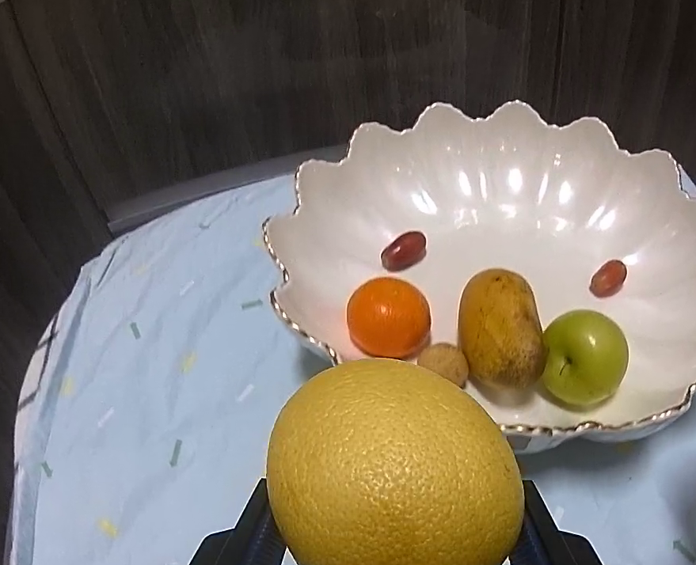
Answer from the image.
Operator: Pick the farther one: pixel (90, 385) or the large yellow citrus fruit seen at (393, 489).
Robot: pixel (90, 385)
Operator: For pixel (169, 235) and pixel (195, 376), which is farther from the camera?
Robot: pixel (169, 235)
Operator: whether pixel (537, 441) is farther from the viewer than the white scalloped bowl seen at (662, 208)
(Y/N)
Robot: N
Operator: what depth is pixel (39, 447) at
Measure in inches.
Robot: roughly 10.2 inches
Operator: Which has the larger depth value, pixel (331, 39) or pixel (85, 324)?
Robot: pixel (331, 39)
